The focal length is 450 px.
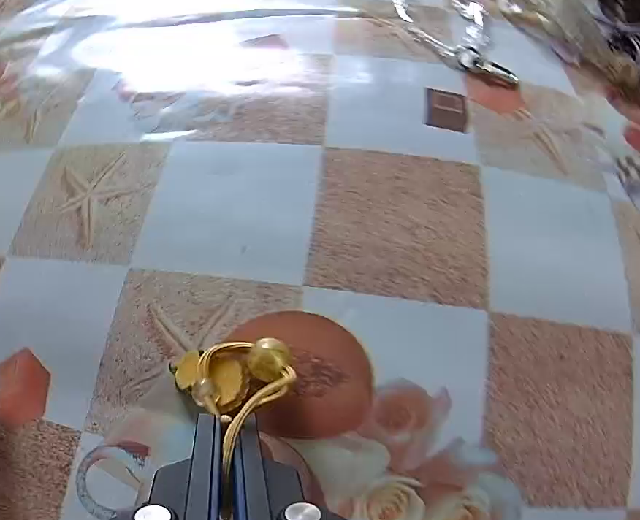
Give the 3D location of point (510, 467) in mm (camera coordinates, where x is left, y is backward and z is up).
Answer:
(-65, -125, -63)

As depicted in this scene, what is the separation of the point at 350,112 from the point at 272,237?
7.2 cm

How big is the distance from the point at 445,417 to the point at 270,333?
6.4 centimetres

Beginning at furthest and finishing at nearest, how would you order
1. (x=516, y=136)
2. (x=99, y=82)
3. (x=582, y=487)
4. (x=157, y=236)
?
(x=99, y=82)
(x=516, y=136)
(x=157, y=236)
(x=582, y=487)

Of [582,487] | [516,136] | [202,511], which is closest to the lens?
[202,511]

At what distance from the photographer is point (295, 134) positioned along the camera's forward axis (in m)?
0.188

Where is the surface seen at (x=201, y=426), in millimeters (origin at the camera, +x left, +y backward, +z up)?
(29, -106, -42)

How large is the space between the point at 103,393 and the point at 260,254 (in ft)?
0.246

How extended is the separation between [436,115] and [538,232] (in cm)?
6.8

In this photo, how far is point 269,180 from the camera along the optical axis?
17.6 centimetres

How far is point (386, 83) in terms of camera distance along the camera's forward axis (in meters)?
0.202

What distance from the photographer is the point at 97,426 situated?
0.131 m

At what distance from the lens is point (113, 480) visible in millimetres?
123

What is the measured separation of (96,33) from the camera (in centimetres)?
24.3

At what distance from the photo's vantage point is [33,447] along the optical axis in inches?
5.00

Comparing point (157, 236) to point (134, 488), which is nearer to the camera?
point (134, 488)

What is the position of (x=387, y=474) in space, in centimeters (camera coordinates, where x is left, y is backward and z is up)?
(-2.3, -12.6, -6.4)

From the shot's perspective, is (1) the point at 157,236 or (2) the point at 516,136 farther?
(2) the point at 516,136

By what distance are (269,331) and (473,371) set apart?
0.229 ft

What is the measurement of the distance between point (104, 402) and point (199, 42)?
0.195 metres

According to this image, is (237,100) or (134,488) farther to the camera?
(237,100)

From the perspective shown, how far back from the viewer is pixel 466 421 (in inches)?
5.23

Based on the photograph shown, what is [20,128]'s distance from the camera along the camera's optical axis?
0.675ft
